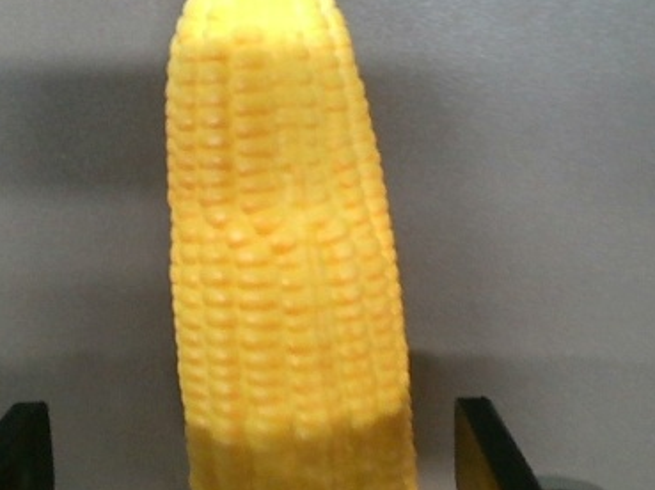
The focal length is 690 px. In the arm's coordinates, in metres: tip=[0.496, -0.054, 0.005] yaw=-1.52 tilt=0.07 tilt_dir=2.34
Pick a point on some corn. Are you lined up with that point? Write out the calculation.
Corn: pixel (290, 336)
Going straight down, the gripper lands at: (255, 410)
Offset right in the picture ≈ 0.011 m
Offset up in the picture ≈ 0.032 m
Picture right, in the arm's axes = (cos(yaw), sin(yaw)) = (cos(-1.52), sin(-1.52)) = (0.051, -0.999)
Picture up, in the arm's axes = (-sin(yaw), cos(yaw)) = (0.999, 0.051)
Move = offset right × picture right + offset up × picture up = 0.011 × (0.051, -0.999) + 0.032 × (0.999, 0.051) = (0.033, -0.009) m
Goal = tip + move = (0.496, -0.054) + (0.033, -0.009) = (0.529, -0.063) m
Distance to move = √(0.033² + (-0.009)²) = 0.034 m
Lined up (within 0.02 m)? 0.034 ≥ 0.02, so no
